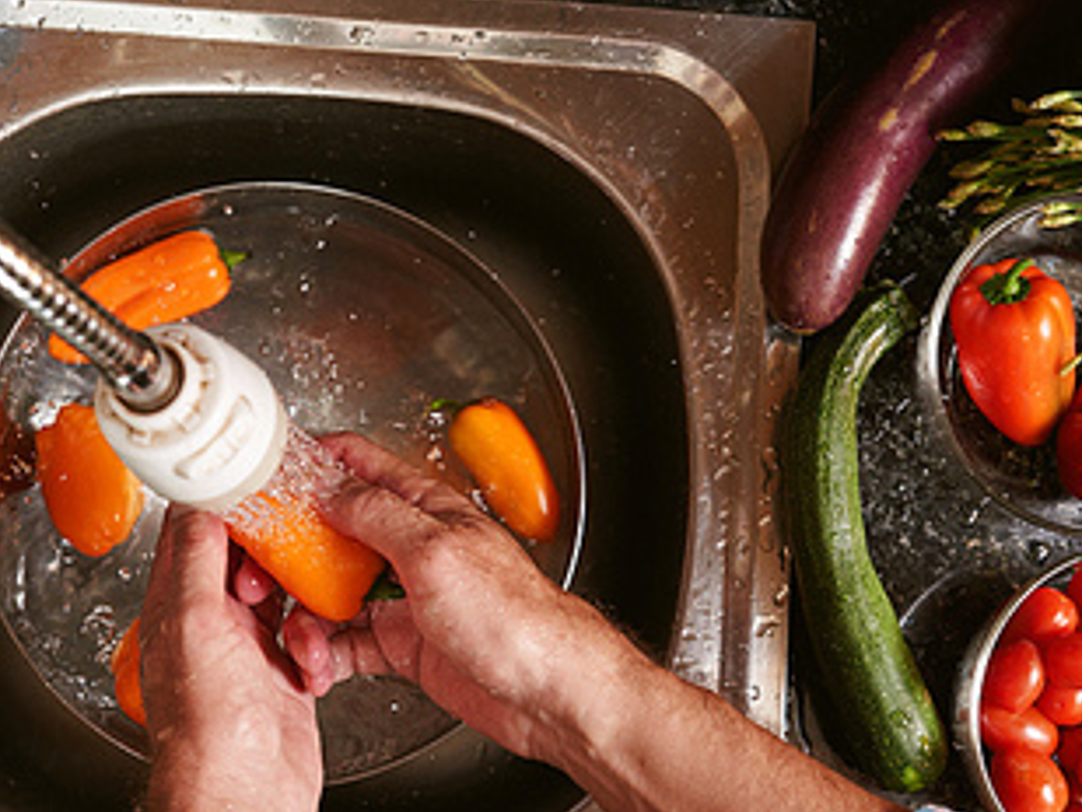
* **the small orange pepper at pixel [155, 285] real-world length (mm):** 88
* **approx. length of the red bell pepper at pixel [1017, 348] (mm):** 80
* **the small orange pepper at pixel [155, 285] measured width (mm):** 35
